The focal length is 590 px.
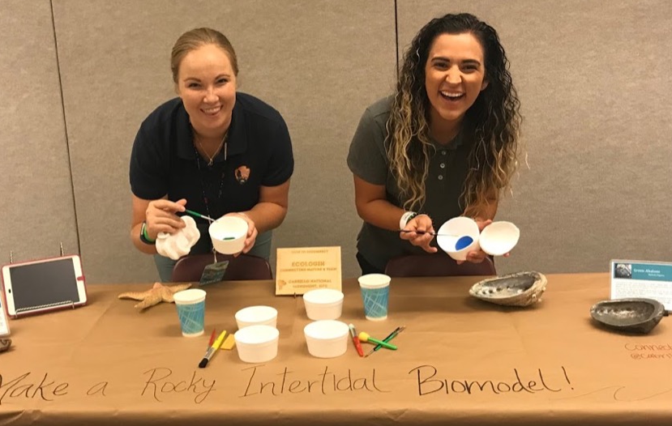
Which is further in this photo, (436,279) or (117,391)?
(436,279)

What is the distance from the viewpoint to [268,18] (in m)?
2.69

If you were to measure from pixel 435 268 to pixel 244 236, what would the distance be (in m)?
0.66

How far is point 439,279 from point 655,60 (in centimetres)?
169

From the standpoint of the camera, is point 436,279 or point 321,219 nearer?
point 436,279

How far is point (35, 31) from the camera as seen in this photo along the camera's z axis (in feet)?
8.89

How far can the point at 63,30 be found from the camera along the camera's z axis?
2.71 m

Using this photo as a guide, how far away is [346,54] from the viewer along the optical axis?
2.71 meters

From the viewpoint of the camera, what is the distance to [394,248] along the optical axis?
210cm

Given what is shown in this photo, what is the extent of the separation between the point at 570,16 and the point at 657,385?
6.47 feet

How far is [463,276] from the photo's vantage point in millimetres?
1861

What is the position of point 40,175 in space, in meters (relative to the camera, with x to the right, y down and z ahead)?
(-1.46, -0.19, 2.86)

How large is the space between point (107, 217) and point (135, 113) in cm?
54

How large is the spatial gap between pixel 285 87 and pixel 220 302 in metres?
1.37

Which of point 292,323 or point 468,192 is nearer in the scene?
point 292,323

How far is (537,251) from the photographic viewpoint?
2945 millimetres

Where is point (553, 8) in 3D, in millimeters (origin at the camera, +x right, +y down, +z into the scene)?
(971, -917, 2679)

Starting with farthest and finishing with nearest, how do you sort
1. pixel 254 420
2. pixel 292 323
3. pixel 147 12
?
pixel 147 12 → pixel 292 323 → pixel 254 420

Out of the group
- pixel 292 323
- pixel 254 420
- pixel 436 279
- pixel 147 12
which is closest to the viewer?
pixel 254 420

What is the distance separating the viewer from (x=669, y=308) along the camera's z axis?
153cm

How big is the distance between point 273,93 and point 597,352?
74.6 inches

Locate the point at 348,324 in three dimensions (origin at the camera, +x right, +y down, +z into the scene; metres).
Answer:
(0.03, 0.29, 1.52)

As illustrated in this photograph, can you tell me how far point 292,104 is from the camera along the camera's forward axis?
2.78m
